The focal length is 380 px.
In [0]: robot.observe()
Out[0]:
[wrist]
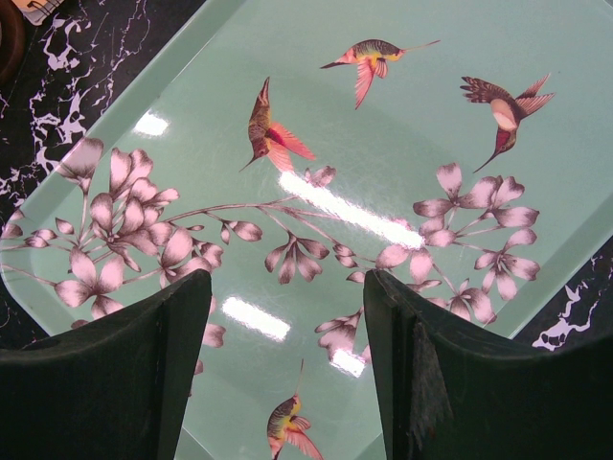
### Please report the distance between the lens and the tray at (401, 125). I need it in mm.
Around 265 millimeters.

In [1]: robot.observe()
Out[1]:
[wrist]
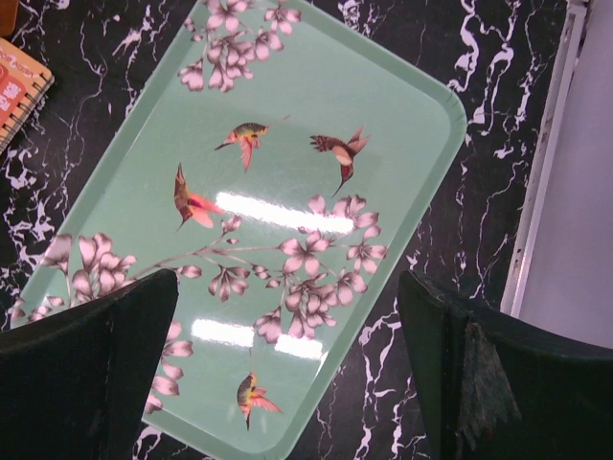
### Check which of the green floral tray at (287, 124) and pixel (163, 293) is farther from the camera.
The green floral tray at (287, 124).

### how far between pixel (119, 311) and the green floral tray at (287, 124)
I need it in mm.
Around 325 millimeters.

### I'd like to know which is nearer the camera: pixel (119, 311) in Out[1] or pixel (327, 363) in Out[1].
Pixel (119, 311) in Out[1].

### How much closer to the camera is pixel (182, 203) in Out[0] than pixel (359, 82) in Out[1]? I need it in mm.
128 millimeters.

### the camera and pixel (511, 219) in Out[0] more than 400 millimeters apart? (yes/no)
No.

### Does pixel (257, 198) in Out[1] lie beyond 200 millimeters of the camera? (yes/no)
Yes.

